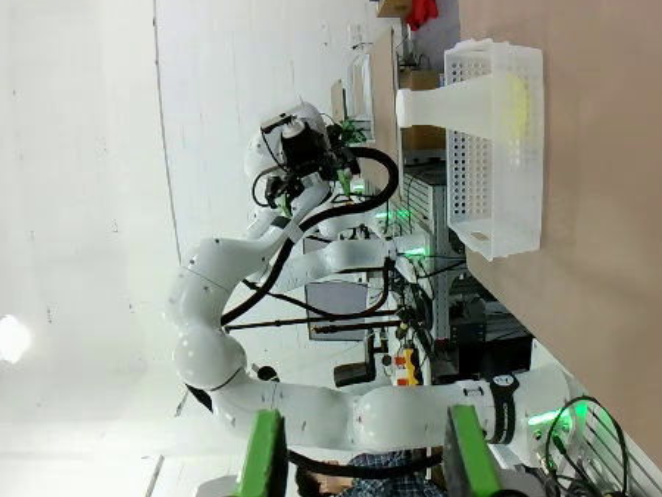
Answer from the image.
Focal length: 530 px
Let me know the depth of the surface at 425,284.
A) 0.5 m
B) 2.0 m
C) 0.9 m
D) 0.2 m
B)
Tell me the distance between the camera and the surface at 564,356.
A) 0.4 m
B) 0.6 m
B)
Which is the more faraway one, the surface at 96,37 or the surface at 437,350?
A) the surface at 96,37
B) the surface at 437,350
A)
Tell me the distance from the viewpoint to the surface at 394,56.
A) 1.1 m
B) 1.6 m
B)
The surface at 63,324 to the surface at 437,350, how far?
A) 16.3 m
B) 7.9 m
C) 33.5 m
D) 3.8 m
D)
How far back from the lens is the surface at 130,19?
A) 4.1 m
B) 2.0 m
A)
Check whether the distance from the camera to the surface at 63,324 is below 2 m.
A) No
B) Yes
A)
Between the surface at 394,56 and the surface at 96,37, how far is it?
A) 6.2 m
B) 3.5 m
B)
